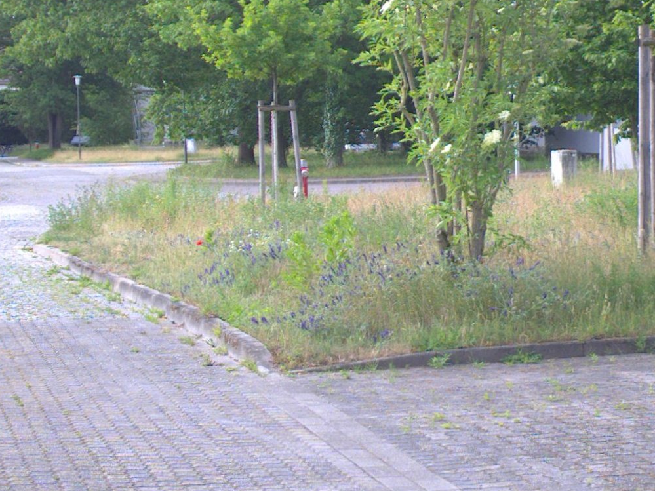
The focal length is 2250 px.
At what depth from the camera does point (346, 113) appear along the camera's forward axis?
7589cm

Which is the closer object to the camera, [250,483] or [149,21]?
[250,483]

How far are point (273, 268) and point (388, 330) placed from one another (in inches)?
150

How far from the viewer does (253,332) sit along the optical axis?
54.2 feet

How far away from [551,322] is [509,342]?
0.48 meters

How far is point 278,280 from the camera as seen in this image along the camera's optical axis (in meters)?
19.0

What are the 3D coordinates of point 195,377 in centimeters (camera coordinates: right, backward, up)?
(-88, -1503, -87)

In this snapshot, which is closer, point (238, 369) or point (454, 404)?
point (454, 404)

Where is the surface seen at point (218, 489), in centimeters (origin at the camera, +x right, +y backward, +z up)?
(-51, -1060, -114)

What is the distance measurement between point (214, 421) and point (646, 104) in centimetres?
958

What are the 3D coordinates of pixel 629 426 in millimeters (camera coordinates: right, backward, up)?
(1625, -12066, -970)

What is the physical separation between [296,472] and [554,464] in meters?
1.27

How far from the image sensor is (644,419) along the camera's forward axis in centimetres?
1232

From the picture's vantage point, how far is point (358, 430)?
12465 mm

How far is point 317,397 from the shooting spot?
13.8 m

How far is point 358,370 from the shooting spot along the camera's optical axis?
14.7 metres

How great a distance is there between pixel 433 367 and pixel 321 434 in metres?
2.57

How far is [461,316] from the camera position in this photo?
612 inches

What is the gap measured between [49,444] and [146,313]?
835 cm

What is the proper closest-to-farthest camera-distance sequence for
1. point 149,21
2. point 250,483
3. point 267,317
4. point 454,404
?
point 250,483, point 454,404, point 267,317, point 149,21

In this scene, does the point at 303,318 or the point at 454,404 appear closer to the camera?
the point at 454,404

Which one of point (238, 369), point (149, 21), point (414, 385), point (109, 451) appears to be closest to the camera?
point (109, 451)

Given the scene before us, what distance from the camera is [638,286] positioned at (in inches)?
633
